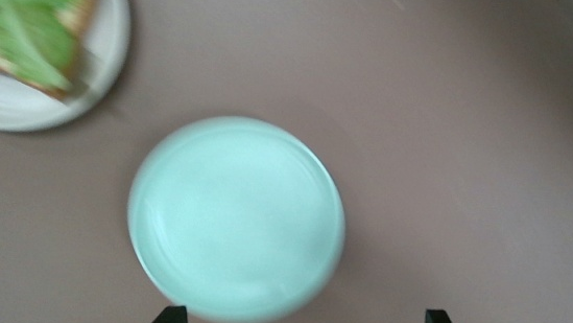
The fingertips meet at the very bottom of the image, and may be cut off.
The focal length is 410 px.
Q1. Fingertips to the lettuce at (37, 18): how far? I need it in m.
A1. Distance is 0.336m.

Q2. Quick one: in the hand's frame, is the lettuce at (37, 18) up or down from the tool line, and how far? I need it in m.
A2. Shift 0.164m up.

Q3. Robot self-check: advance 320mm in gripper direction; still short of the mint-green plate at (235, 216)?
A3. Nope.

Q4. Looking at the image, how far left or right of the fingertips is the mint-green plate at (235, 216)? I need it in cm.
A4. 8.9cm left, roughly.

